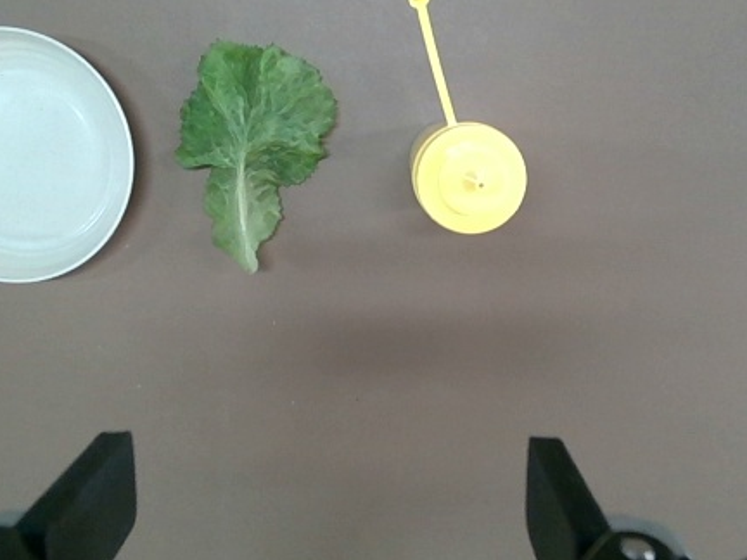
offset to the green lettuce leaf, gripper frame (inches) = 3.3 left; 2.7 up; 14.3 forward
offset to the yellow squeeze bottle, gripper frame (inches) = 2.4 right; 2.2 up; 8.2 forward
